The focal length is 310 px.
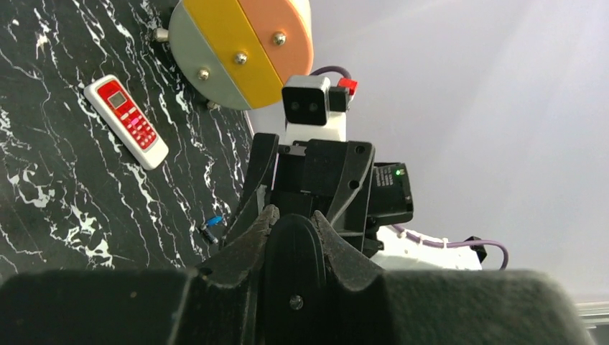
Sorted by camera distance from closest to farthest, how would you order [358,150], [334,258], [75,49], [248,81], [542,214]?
1. [334,258]
2. [358,150]
3. [75,49]
4. [248,81]
5. [542,214]

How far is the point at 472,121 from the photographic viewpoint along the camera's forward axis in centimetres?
70.9

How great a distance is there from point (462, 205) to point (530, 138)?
0.21m

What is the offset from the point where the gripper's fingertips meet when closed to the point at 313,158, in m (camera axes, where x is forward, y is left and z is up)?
(0.131, -0.015, 0.033)

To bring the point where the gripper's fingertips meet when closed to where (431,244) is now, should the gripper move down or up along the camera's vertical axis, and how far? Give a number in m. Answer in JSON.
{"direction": "down", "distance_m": 0.081}

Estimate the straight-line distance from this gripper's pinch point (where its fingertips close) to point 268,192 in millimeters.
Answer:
122

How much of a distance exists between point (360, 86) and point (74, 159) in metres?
0.62

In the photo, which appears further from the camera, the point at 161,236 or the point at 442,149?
the point at 442,149

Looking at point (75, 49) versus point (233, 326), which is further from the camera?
point (75, 49)

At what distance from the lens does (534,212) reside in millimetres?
719

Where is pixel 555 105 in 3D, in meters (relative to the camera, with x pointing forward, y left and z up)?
(0.651, -0.545, 0.149)

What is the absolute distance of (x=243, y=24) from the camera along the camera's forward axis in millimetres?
493

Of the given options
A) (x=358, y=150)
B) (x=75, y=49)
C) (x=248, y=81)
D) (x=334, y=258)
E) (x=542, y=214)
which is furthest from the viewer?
(x=542, y=214)

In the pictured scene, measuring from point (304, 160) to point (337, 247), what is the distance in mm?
201

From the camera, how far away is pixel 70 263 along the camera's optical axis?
32.5 centimetres

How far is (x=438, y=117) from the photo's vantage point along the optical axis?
73.0 cm

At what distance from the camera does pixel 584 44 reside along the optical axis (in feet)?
2.01

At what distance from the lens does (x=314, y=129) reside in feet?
0.98

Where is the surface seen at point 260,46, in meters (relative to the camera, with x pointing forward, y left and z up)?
(0.519, 0.065, 0.216)

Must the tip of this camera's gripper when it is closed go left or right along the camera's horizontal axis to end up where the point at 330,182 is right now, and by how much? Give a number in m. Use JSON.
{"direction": "right", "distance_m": 0.030}

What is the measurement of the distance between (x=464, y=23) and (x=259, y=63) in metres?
0.47

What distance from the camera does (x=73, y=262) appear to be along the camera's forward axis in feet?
1.08

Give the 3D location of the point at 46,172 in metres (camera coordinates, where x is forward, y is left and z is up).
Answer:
(0.324, 0.267, 0.004)

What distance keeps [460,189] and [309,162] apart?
61.4 centimetres

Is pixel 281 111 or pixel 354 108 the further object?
pixel 281 111

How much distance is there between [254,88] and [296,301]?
1.789 feet

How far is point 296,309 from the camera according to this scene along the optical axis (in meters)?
0.07
